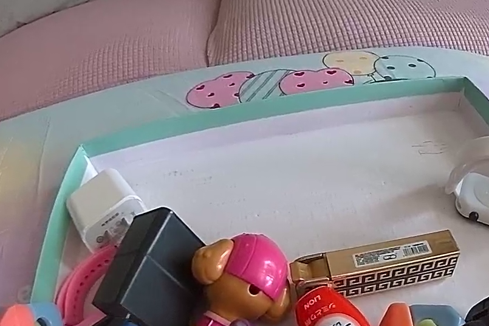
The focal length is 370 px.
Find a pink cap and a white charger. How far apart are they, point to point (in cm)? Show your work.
Pink cap: at (258, 261), depth ≈ 15.4 cm
White charger: at (103, 207), depth ≈ 19.2 cm
Difference in the image plane ≈ 9.6 cm
Depth difference = 19.2 − 15.4 = 3.8 cm
Total distance = √(difference in the image plane² + depth difference²) = √(9.6² + 3.8²) = 10.3 cm
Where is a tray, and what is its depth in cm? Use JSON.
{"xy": [339, 168], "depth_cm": 23.4}
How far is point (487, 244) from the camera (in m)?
0.190
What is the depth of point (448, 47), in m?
0.413
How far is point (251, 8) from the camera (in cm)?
48.8
